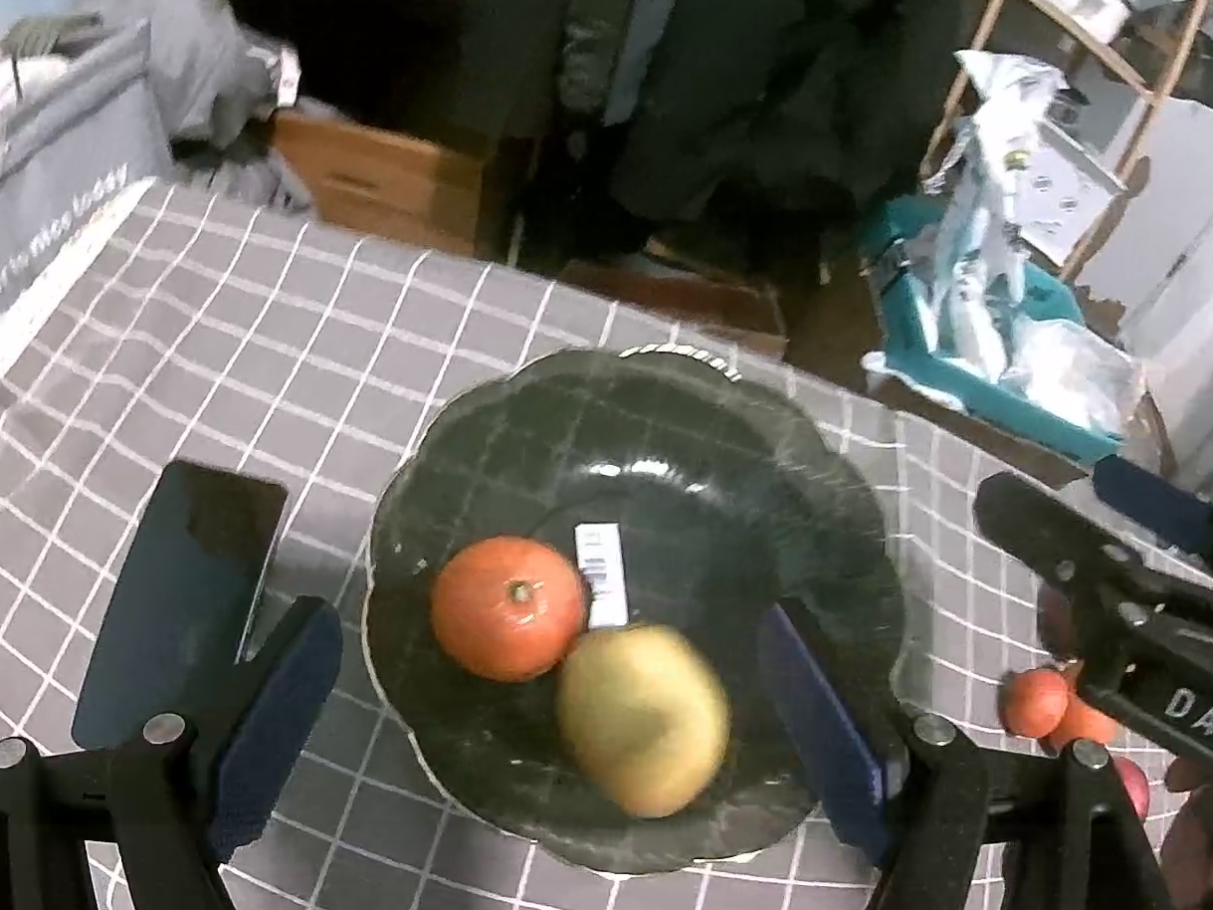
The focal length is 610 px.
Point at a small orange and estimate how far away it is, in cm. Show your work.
Position in the image: (509, 598)
Opposite edges: (465, 668), (546, 546)
Apparent span = sqrt((546 - 465)^2 + (668 - 546)^2) = 146 px
True span: about 6.0 cm
Distance = focal length * true span / apparent span = 610 * 6.0 / 146 = 25.1 cm
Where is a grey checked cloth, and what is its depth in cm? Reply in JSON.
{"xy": [261, 342], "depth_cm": 32.6}
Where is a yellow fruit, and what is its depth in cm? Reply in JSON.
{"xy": [642, 706], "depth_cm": 19.9}
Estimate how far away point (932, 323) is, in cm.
53.0
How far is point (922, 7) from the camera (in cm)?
36.2
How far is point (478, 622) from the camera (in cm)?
22.7
